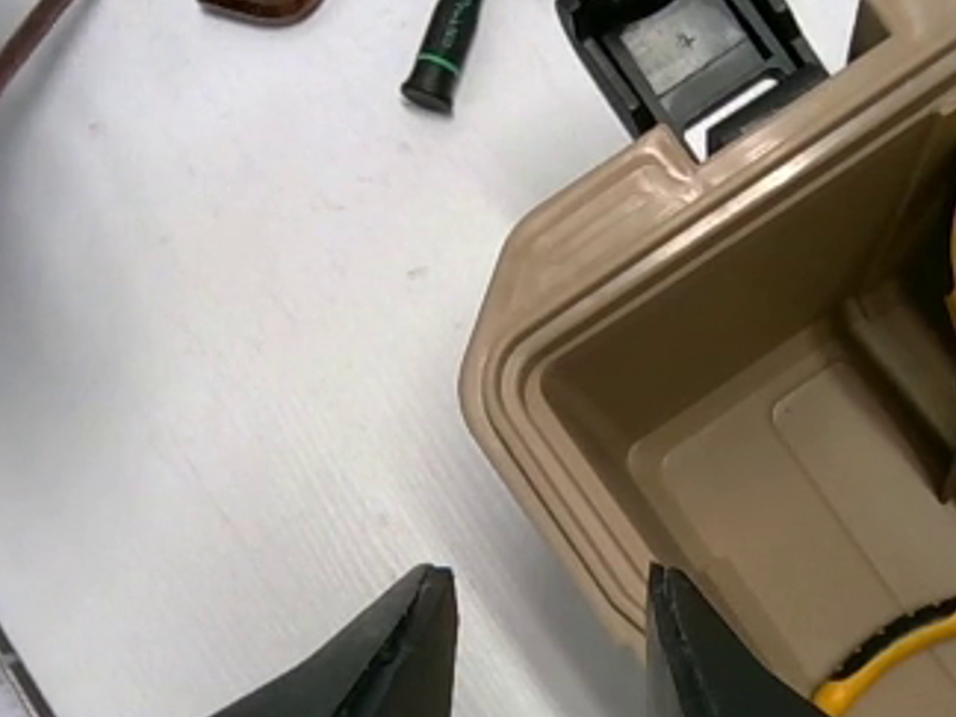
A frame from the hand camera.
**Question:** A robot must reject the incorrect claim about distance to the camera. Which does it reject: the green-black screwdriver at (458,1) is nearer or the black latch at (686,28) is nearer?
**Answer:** the green-black screwdriver is nearer

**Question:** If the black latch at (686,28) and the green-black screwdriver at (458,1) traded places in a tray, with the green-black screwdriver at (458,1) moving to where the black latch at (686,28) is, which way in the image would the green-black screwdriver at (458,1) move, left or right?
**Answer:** right

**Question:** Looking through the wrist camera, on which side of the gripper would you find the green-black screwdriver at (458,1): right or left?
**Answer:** left

